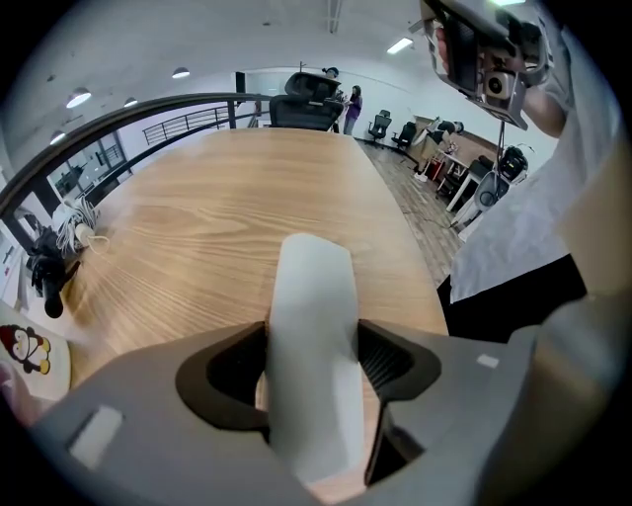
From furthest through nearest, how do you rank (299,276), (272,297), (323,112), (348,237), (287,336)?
(323,112) > (348,237) > (272,297) > (299,276) > (287,336)

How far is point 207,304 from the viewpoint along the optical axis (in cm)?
10.9

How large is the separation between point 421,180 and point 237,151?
3.527 metres

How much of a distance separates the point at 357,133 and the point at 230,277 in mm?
5818

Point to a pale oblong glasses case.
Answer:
(314,327)

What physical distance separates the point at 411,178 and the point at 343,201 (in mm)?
3326

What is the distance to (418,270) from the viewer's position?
0.500 feet

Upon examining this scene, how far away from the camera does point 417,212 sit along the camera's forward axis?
1.670 m

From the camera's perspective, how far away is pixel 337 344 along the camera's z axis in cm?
7.7

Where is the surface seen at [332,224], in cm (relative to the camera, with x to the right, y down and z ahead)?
(2.7, -3.0, 18.8)

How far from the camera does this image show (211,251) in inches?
5.69

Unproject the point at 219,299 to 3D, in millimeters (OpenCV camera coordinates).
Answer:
(-80, 45, 113)

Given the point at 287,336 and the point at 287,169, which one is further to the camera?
the point at 287,169

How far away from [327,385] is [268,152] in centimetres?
47.2

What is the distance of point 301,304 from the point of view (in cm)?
8.8

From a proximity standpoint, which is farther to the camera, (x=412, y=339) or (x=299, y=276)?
(x=299, y=276)

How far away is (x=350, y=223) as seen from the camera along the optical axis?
19.3cm

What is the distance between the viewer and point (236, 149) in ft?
1.249
